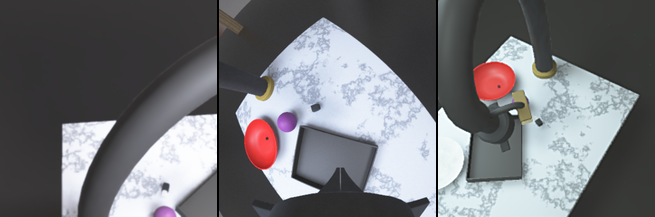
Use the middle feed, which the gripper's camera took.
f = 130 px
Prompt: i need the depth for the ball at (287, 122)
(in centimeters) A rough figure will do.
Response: 31

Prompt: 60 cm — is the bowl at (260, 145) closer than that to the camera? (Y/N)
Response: Y.

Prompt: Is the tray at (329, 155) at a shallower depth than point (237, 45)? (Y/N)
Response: Y.

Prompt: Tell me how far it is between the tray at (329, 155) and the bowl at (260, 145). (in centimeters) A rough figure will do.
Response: 26

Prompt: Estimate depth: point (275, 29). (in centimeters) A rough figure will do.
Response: 153

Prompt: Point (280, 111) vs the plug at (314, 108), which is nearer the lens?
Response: plug at (314, 108)

